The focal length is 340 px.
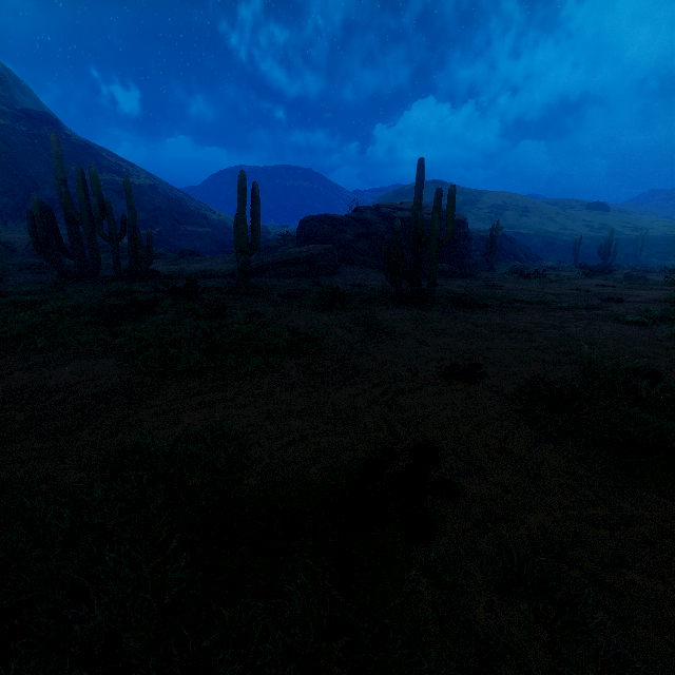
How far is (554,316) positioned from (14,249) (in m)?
30.5

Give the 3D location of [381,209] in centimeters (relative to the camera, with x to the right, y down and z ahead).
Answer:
(314, -920, 2423)

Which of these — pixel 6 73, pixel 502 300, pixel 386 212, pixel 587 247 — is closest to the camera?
pixel 502 300

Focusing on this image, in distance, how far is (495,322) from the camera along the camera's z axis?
7.17 m

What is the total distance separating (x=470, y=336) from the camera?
5891 millimetres

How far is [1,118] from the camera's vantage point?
140ft

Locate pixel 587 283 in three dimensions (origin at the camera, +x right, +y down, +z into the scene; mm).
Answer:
(11672, -2531, 15727)

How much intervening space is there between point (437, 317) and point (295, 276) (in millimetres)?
10013

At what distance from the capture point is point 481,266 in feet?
102

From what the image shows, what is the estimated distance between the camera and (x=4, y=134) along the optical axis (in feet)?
129

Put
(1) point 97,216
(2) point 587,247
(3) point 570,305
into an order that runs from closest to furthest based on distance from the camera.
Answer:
(3) point 570,305 → (1) point 97,216 → (2) point 587,247

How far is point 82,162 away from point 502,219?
6984cm

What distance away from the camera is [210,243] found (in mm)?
44906

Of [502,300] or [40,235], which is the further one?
[40,235]

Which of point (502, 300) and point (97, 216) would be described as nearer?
point (502, 300)

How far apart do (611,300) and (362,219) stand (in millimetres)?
16263

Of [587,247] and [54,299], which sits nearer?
[54,299]

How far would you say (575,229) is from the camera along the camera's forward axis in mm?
62750

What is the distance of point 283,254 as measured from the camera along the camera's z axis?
19.0m

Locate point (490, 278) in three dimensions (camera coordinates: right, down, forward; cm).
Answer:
(795, -303, 1748)

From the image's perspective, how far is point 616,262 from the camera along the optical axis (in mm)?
52031

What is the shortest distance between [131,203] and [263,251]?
12769mm

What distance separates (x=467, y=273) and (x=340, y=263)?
24.0 feet
